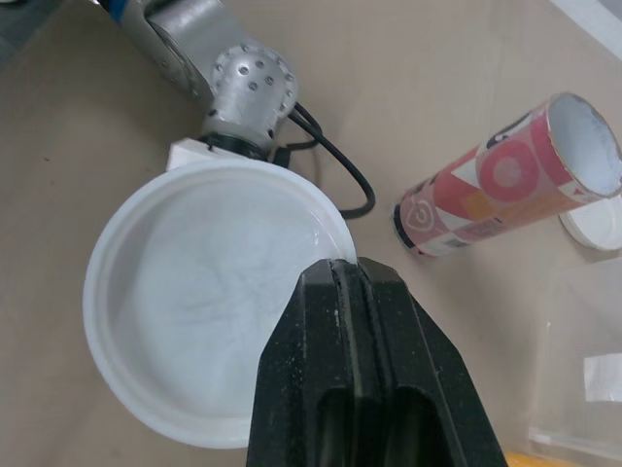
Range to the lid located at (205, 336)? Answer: Around 106 mm.
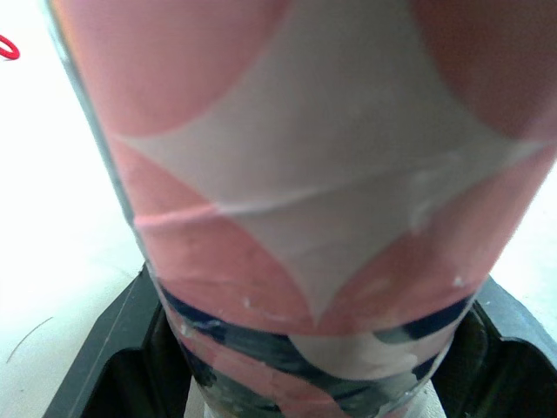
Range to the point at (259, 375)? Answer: Around 57 mm.
